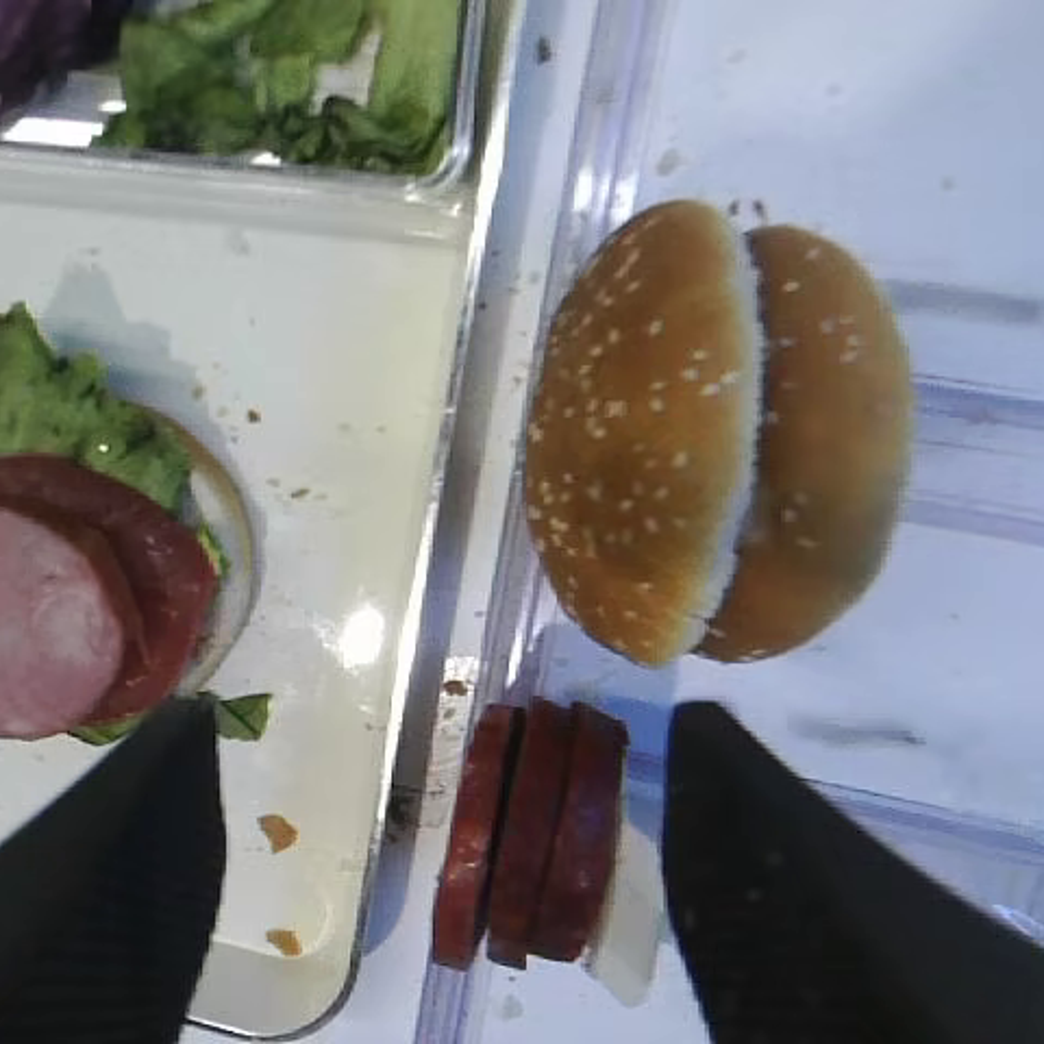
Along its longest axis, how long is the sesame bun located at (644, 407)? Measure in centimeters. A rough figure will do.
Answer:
approx. 9 cm
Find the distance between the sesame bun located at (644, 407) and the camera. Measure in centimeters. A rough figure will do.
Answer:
approx. 19 cm
